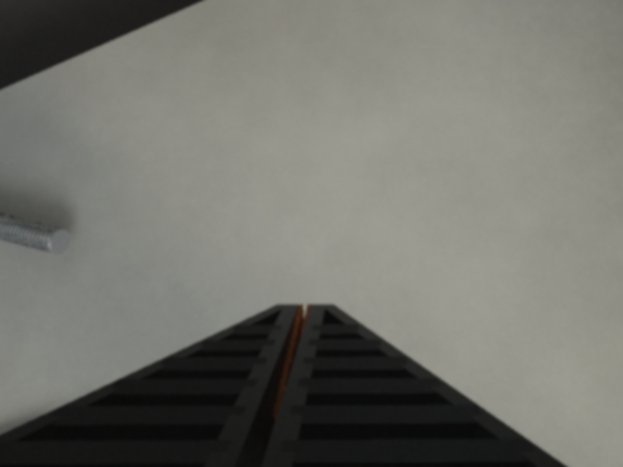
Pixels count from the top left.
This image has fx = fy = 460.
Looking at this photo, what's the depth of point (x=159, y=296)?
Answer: 21.0 cm.
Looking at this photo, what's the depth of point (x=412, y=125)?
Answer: 20.5 cm.
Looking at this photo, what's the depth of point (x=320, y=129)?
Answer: 21.4 cm.
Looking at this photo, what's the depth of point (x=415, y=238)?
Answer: 19.2 cm.
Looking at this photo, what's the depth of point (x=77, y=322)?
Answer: 21.6 cm.
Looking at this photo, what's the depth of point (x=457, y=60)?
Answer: 20.8 cm.
